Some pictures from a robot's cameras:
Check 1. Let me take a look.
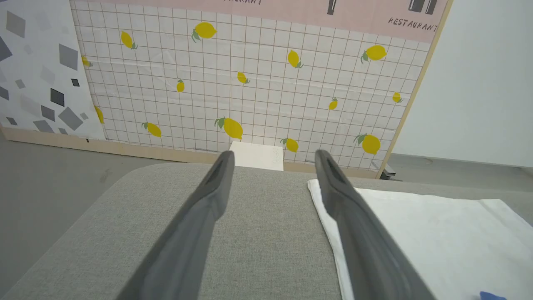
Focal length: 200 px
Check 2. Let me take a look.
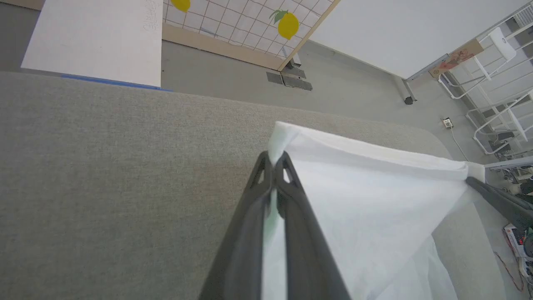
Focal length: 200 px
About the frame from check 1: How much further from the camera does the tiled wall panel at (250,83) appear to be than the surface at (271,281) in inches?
around 22.8 inches
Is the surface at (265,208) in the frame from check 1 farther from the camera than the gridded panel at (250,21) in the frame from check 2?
no
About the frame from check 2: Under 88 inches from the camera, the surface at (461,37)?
yes
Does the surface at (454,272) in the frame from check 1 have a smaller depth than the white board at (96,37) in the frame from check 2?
yes
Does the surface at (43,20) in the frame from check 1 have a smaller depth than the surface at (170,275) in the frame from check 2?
no
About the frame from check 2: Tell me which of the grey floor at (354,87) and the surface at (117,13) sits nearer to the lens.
the surface at (117,13)
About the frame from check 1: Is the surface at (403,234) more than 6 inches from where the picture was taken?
yes
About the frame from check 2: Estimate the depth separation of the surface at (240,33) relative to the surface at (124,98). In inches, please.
around 19.8 inches
